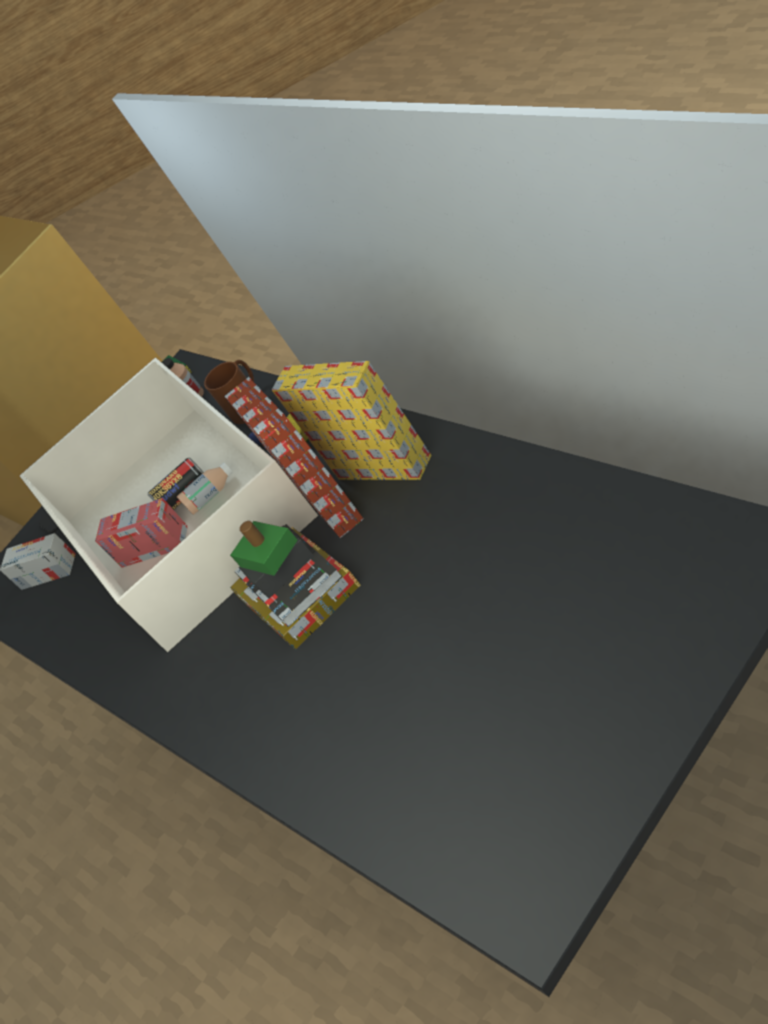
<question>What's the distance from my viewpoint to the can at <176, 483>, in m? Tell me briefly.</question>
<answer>2.81 metres, roughly.</answer>
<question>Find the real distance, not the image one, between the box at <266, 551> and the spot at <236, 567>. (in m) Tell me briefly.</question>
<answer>approx 0.22 metres</answer>
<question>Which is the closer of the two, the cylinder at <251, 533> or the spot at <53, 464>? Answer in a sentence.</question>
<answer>The cylinder at <251, 533> is closer to the camera.</answer>
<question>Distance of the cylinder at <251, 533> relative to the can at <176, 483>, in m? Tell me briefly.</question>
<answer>Just about 0.50 metres.</answer>
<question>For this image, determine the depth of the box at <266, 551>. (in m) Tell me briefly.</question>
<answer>2.37 metres from the camera.</answer>
